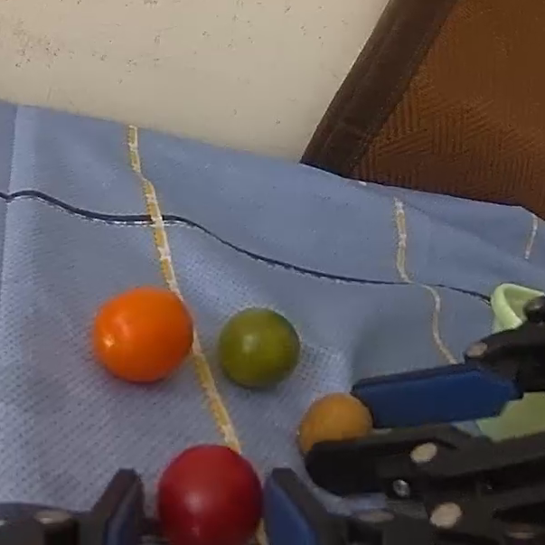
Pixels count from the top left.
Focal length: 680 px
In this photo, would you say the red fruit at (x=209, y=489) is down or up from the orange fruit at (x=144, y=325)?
down

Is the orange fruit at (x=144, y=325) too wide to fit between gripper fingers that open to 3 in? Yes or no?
No

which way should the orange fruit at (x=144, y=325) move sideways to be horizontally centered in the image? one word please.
right

